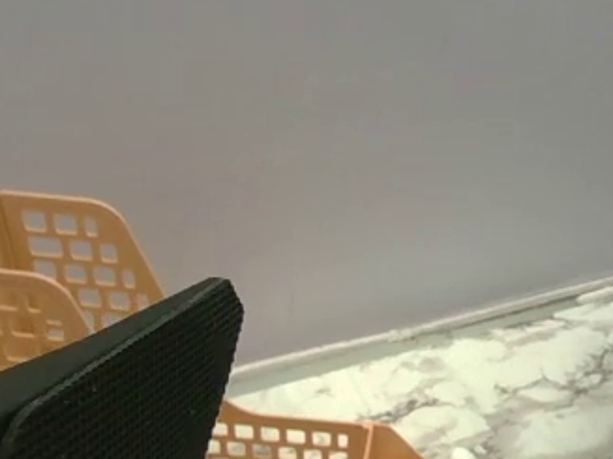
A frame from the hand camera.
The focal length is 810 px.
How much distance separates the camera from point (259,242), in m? Depth: 0.769 meters.
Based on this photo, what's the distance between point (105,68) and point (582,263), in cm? Estimated: 56.4 centimeters.
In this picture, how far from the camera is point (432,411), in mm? 779 millimeters.
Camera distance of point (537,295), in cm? That's 91.7 centimeters.
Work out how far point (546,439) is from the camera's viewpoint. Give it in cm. Approximately 74.0 centimeters.
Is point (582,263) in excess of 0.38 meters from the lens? yep
